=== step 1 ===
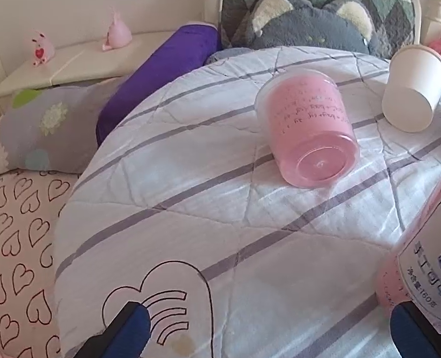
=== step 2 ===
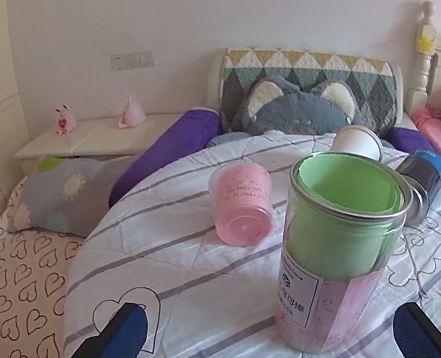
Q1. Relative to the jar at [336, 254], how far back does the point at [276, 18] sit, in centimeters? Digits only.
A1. 96.1

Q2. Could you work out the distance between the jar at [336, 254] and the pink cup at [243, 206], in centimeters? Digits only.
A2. 13.7

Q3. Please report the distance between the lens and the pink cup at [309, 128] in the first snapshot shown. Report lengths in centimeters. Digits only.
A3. 17.4

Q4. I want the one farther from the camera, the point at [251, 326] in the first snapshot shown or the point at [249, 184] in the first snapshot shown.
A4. point at [249, 184] in the first snapshot shown

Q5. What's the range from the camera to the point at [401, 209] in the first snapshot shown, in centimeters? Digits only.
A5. 18.5

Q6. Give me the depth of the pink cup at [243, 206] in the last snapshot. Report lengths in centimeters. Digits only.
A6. 26.7

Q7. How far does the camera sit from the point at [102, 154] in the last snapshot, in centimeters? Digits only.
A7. 117.5

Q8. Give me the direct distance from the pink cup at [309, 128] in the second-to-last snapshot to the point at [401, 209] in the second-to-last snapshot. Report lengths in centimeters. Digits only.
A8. 9.2

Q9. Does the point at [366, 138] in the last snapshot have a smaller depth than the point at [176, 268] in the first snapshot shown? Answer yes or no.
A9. no

